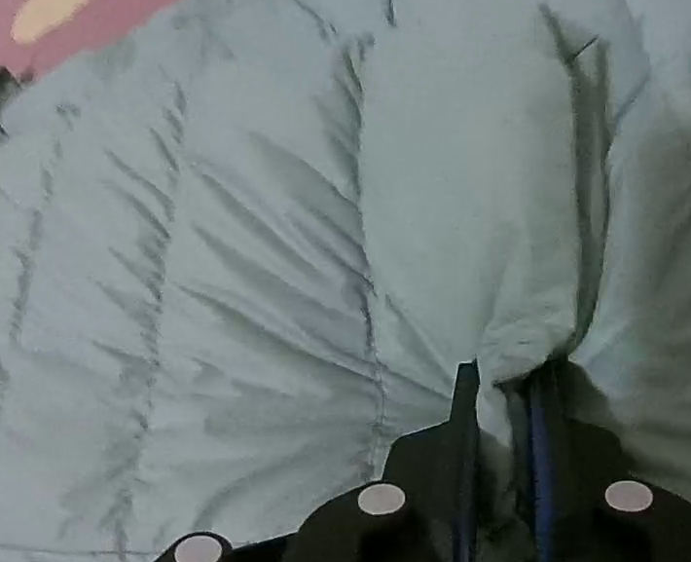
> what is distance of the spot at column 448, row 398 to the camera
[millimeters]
124 mm.
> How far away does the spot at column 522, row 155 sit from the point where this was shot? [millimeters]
123 mm.
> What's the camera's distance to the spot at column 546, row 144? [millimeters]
122 mm.
